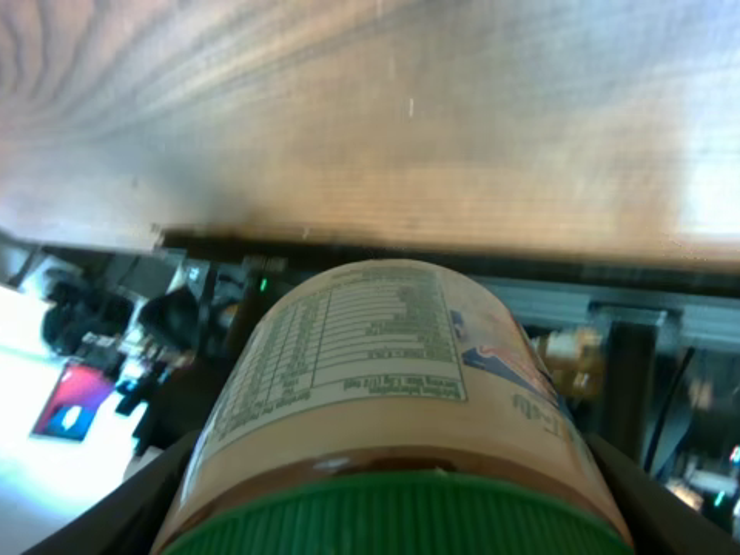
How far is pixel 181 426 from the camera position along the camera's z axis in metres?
0.317

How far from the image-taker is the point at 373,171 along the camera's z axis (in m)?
0.256

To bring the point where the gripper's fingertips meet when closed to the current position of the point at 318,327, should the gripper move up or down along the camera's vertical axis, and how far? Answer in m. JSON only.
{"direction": "up", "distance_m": 0.026}

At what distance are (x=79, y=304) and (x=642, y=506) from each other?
11.719ft

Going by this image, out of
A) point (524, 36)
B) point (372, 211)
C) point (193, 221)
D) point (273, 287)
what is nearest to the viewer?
point (524, 36)

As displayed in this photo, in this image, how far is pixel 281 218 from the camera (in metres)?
0.356

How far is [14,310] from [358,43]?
4.152 metres

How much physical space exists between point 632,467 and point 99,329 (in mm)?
3489

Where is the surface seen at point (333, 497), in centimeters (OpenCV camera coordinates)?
(-0.4, 2.5, 5.8)

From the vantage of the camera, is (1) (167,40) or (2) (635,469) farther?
(1) (167,40)

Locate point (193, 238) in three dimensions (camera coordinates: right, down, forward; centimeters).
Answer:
(-15.9, -3.6, 46.6)

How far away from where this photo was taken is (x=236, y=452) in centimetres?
7.0

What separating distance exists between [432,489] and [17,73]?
328 mm

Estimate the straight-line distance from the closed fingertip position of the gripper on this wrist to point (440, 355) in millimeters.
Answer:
27

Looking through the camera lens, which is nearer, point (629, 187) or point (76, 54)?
point (629, 187)

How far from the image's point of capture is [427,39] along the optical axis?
163mm

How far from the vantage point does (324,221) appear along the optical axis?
1.104 ft

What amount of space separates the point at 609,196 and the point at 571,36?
8.6 centimetres

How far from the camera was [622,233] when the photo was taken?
230mm

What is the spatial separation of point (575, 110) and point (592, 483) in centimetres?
14.0

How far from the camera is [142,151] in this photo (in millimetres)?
328

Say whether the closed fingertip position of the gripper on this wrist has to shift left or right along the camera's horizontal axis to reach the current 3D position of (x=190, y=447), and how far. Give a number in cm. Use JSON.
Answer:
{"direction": "left", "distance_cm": 3.7}

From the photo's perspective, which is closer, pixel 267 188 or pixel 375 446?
pixel 375 446

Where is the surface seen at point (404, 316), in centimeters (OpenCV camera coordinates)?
(0.6, 0.7, 8.8)

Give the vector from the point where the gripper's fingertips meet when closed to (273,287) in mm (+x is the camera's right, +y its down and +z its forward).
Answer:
(-79, -27, 290)

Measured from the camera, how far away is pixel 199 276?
0.424 metres

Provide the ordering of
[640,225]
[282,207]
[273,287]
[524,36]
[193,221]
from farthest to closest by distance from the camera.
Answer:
[193,221] > [273,287] > [282,207] > [640,225] > [524,36]
